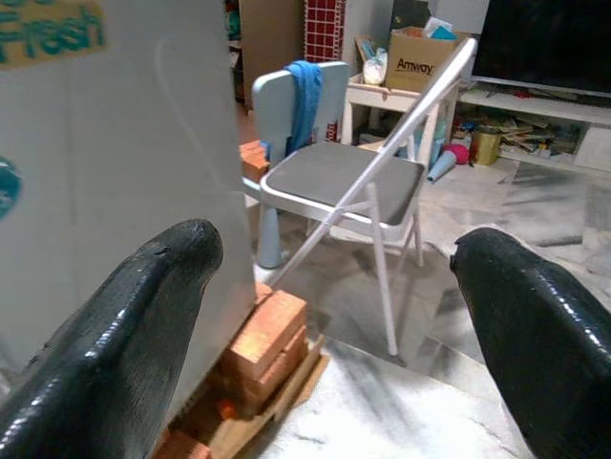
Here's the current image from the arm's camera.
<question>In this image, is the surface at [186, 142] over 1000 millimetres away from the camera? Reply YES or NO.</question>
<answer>NO.</answer>
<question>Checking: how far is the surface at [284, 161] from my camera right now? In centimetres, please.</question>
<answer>108.4</answer>
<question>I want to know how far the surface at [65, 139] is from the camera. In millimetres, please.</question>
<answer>386</answer>
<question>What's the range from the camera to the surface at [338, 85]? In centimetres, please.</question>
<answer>118.1</answer>
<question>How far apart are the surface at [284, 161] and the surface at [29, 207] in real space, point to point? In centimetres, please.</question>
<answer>76.2</answer>
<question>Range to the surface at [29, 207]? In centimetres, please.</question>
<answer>37.0</answer>
